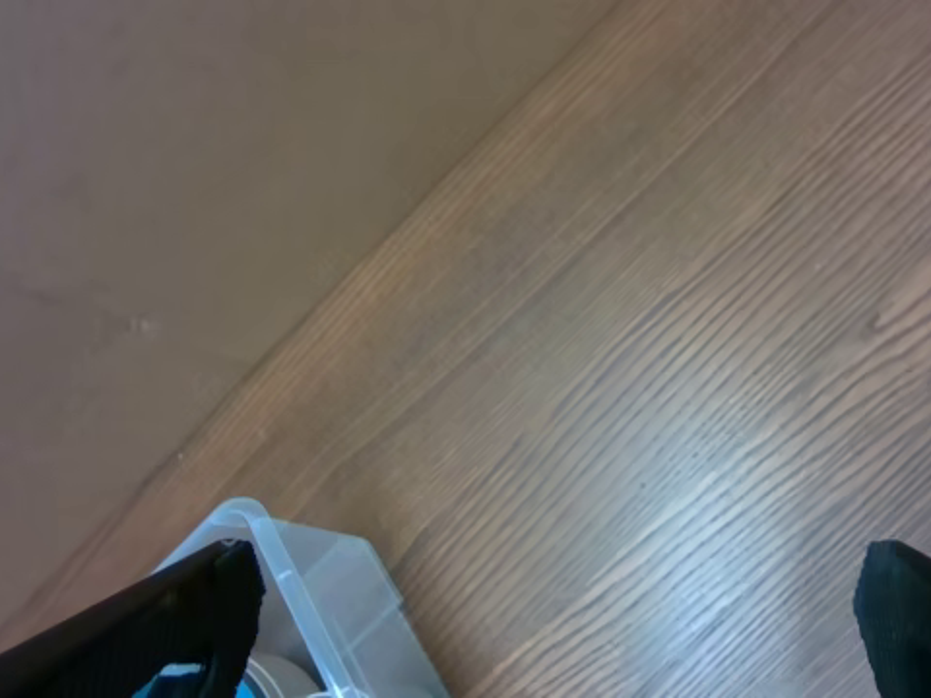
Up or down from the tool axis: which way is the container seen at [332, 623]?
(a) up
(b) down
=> b
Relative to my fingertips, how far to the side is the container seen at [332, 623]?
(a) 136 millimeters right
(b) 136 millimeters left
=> b
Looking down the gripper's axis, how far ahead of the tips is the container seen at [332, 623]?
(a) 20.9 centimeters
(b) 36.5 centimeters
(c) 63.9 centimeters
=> a
